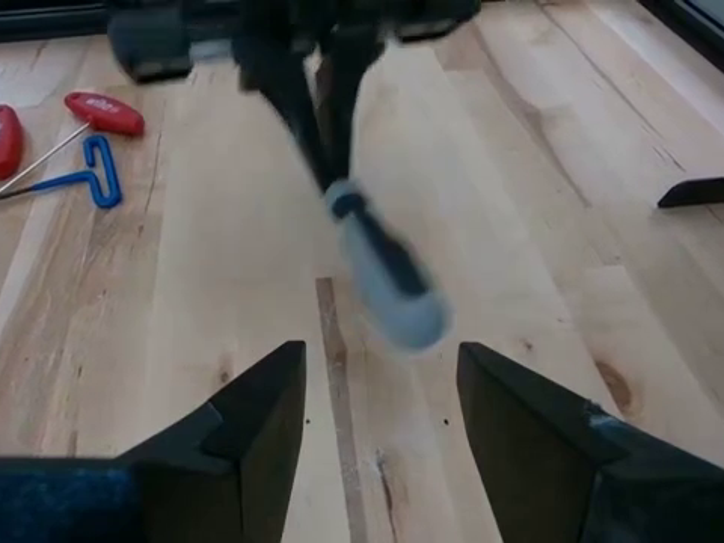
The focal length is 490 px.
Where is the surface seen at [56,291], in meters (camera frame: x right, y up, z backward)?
(-0.173, -0.012, -0.266)

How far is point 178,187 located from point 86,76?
0.600 ft

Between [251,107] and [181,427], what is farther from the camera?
[251,107]

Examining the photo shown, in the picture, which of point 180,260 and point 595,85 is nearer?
point 180,260

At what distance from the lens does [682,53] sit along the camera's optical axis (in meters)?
0.438

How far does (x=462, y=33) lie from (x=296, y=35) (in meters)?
0.274

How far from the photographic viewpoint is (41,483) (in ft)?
0.111

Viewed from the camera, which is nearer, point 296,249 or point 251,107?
point 296,249

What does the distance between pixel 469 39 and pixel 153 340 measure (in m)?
0.379

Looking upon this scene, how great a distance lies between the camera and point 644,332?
0.257m

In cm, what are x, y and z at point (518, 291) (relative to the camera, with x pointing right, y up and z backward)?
(8.5, -1.1, -27.2)

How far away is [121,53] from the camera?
0.211 m

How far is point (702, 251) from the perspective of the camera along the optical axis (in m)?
0.293

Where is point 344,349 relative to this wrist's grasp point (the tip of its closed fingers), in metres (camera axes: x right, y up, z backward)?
(-0.014, -0.020, -0.138)

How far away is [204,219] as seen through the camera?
30.3cm

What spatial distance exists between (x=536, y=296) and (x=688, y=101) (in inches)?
9.74

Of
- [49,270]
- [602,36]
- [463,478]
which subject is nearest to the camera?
[463,478]

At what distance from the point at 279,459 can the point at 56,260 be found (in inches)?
10.45

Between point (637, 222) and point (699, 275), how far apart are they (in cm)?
4.6

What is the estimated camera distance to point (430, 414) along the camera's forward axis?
8.95 inches

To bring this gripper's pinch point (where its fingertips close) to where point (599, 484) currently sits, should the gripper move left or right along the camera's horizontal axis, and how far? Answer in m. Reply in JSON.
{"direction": "right", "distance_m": 0.023}

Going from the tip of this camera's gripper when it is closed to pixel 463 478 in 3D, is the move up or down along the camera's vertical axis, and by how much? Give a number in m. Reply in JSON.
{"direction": "down", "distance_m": 0.070}

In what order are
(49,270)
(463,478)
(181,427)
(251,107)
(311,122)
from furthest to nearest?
(251,107)
(49,270)
(311,122)
(463,478)
(181,427)

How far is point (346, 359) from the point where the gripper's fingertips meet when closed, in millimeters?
137

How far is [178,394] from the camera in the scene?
0.230 metres

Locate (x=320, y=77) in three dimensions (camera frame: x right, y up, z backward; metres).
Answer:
(-0.022, 0.102, -0.257)

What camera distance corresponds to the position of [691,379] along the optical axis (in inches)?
9.48
